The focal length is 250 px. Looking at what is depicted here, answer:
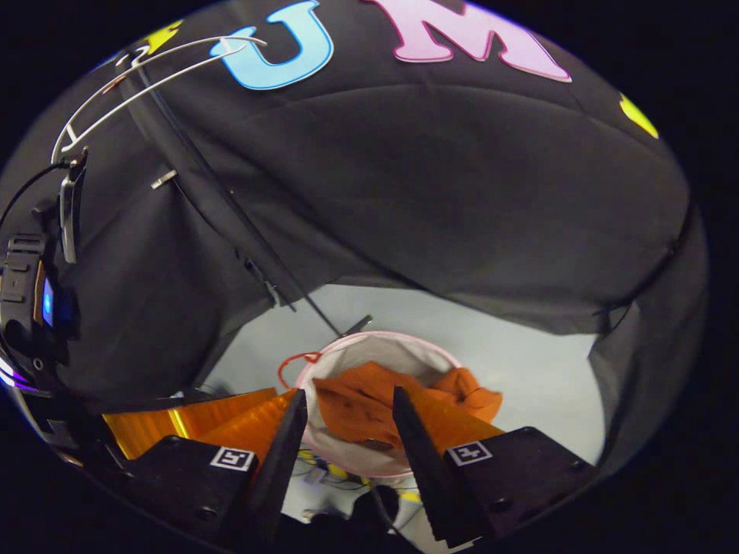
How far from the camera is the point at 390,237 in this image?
2.443ft

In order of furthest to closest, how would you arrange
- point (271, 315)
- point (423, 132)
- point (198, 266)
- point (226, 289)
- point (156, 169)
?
point (271, 315) → point (226, 289) → point (198, 266) → point (156, 169) → point (423, 132)

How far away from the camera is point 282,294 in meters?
1.19

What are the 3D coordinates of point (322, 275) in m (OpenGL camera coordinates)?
(-0.217, 0.011, -1.137)

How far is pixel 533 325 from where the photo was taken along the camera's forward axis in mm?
770

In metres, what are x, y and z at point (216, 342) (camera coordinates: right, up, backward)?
(-0.824, -0.407, -1.106)

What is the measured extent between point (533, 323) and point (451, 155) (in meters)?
0.74

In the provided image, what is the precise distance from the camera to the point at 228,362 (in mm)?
1231

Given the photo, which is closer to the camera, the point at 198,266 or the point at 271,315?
the point at 198,266

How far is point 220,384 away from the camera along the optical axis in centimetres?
115.6

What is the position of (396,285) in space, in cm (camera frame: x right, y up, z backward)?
(12.0, -4.5, -109.7)

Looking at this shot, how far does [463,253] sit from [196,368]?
1.41m

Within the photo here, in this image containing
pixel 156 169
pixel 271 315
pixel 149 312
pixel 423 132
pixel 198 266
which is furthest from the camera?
pixel 271 315

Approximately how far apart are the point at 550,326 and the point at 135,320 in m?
1.63

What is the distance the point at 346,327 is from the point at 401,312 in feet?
0.85

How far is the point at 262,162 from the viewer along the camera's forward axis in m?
0.62

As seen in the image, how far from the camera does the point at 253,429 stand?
0.237ft

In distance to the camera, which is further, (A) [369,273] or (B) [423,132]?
(A) [369,273]

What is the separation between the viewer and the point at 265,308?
132.0 centimetres

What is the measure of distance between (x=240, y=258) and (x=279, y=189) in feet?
1.51

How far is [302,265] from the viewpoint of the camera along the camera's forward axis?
3.469 ft

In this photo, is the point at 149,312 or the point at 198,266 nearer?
the point at 149,312

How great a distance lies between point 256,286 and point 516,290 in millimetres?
1161
